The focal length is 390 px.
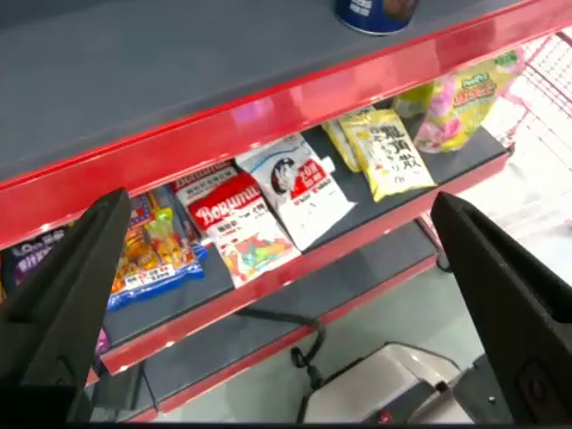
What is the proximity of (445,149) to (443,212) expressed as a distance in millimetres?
749

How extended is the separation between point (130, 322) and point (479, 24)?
1.833ft

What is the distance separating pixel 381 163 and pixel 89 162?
0.593 m

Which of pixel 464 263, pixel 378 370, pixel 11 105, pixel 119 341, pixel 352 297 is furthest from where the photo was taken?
pixel 352 297

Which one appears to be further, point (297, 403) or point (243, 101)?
point (297, 403)

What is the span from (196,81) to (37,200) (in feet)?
0.433

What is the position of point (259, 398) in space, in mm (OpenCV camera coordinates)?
(-69, 469, 981)

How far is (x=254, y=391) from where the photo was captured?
0.985 meters

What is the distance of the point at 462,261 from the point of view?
0.368 feet

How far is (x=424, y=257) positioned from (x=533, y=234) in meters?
0.436

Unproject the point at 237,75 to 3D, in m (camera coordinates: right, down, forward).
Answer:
(-0.035, -0.100, 0.280)

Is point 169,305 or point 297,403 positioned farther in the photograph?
point 297,403

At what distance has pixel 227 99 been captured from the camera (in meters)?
0.271

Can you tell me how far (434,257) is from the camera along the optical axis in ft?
3.874

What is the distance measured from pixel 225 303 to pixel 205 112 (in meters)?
0.420

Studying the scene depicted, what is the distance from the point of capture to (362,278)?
1.096 metres

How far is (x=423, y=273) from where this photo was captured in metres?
1.220

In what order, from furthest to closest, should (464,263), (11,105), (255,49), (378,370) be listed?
(378,370) > (255,49) > (11,105) > (464,263)

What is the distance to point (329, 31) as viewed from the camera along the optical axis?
31.5 centimetres

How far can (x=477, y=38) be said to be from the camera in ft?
1.174

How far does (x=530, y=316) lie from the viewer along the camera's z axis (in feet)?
0.279

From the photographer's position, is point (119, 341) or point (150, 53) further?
point (119, 341)

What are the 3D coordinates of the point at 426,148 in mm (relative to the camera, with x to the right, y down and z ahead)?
(277, -131, 805)
